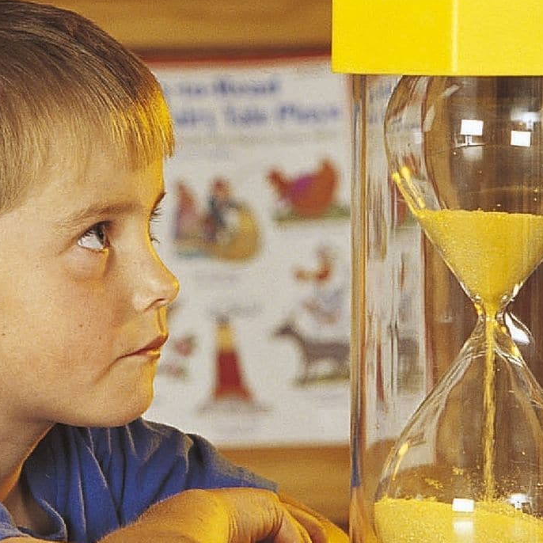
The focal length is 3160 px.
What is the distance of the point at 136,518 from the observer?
1802 mm

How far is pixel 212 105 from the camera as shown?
3.92 m

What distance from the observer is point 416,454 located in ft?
5.02

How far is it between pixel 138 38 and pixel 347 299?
0.46m

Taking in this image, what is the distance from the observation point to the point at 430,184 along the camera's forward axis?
152 centimetres

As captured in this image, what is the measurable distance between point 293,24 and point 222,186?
0.24 metres

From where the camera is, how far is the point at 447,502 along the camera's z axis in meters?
1.52

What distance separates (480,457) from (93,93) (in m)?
0.32

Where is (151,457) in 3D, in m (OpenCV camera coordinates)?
(-0.08, 0.12, 2.00)

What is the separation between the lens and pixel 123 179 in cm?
168

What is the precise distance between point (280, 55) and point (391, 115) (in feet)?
7.67

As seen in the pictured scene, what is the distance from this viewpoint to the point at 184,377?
396cm

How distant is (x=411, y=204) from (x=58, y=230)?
0.22 m

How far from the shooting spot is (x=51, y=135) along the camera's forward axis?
168cm

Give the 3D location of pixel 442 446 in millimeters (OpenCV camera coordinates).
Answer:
(83, 85, 1530)

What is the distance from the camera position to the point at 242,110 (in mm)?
3921

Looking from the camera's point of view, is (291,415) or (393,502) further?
(291,415)

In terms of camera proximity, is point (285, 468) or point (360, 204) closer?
point (360, 204)

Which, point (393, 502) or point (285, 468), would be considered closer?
point (393, 502)

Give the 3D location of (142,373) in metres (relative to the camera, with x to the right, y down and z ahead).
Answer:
(-0.07, 0.06, 1.73)

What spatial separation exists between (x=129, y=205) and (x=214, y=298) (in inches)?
89.0
